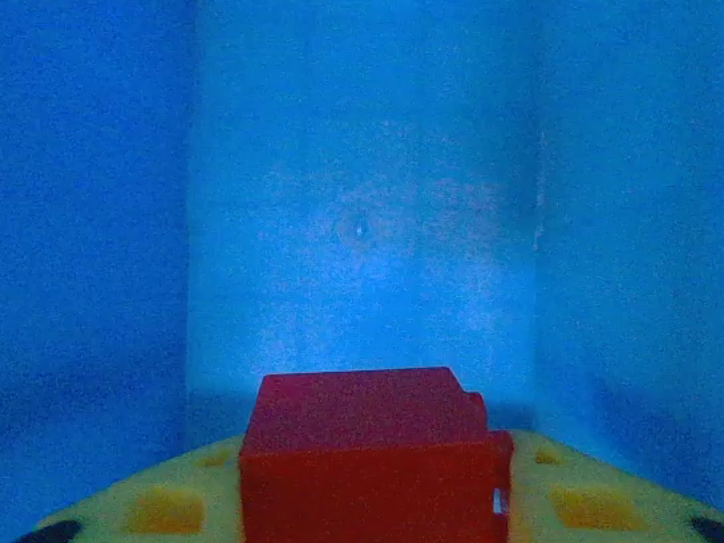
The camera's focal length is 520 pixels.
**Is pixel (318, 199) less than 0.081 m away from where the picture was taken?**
No

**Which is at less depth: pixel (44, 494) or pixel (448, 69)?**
pixel (44, 494)

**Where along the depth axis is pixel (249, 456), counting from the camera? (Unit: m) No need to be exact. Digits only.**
0.07

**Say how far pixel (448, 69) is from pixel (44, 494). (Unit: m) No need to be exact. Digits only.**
0.17

